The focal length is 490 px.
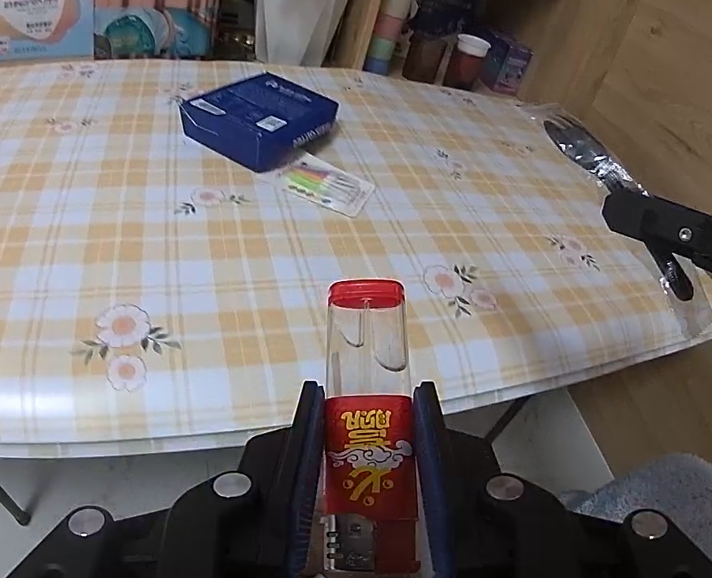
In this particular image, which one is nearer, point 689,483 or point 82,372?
point 82,372

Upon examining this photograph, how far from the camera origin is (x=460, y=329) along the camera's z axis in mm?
389

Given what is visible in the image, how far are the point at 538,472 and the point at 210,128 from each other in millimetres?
844

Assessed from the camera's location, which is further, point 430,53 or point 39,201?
point 430,53

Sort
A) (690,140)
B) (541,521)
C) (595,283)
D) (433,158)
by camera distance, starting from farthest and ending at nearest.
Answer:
1. (690,140)
2. (433,158)
3. (595,283)
4. (541,521)

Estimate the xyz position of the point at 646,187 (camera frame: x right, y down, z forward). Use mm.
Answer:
(566, -194, 809)

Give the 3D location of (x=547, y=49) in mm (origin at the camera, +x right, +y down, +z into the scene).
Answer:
(402, -502, 874)

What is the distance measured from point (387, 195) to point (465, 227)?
3.51 inches

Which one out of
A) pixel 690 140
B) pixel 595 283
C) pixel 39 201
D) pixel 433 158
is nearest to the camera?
pixel 39 201

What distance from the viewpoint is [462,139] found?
2.178 ft

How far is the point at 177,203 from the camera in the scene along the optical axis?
1.364 ft

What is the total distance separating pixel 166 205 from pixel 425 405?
14.52 inches

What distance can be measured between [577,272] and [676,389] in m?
0.490

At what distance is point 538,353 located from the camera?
0.397 meters

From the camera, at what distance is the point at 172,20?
24.43 inches

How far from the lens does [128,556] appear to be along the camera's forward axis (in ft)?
0.220

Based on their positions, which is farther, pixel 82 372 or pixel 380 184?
pixel 380 184

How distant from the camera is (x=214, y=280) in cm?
36.2

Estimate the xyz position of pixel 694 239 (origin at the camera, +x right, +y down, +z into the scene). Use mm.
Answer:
(130, -18, 153)

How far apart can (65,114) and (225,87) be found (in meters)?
0.203

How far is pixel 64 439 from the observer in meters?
0.259

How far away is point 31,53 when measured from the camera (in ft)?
2.064

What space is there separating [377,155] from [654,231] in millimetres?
427
